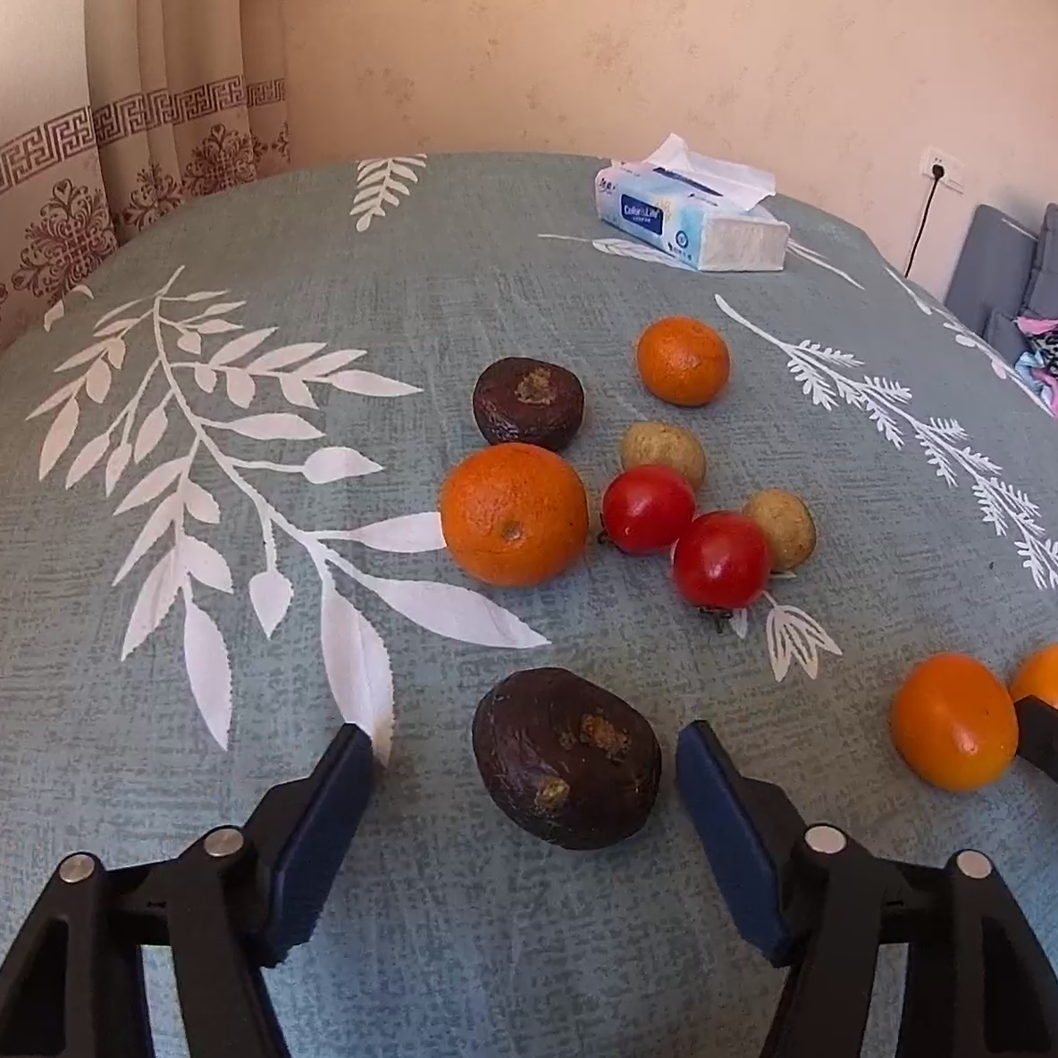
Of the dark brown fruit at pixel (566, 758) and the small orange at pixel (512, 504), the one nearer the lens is the dark brown fruit.
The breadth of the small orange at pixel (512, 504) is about 3.7 cm.
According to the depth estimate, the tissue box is 29.1 cm from the camera.
